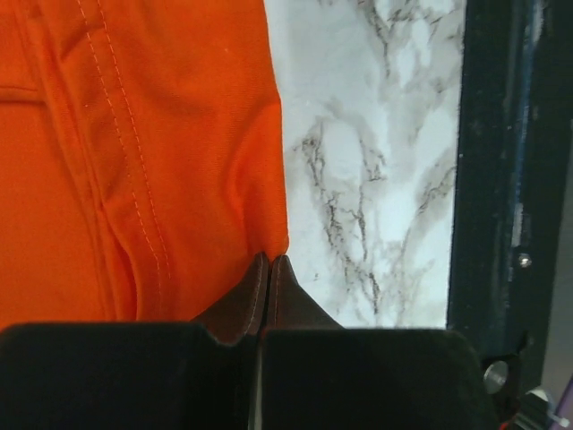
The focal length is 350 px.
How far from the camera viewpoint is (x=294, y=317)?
0.08m

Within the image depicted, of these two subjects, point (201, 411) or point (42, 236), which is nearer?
point (201, 411)

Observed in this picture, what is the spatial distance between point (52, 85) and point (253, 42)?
8.1cm

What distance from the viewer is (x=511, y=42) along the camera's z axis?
0.801 ft

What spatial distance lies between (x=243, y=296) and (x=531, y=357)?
0.34 m

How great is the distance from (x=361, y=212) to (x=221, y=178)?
0.331 ft

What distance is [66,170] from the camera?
0.461 feet

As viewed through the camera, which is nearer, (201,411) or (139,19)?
(201,411)

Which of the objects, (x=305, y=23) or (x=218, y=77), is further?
(x=305, y=23)

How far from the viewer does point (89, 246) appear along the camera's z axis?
5.76 inches

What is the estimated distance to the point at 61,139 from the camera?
0.14 m

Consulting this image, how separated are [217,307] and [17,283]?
0.348ft

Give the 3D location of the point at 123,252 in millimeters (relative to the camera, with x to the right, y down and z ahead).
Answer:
(-71, 14, 149)

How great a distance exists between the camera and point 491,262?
275mm

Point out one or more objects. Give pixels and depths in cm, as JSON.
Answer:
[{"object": "black rail", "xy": [501, 179], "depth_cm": 26.5}]

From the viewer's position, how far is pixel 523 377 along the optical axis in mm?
311

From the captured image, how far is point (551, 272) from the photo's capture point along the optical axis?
0.31m

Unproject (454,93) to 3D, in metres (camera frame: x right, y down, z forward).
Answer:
(0.110, -0.083, 0.231)
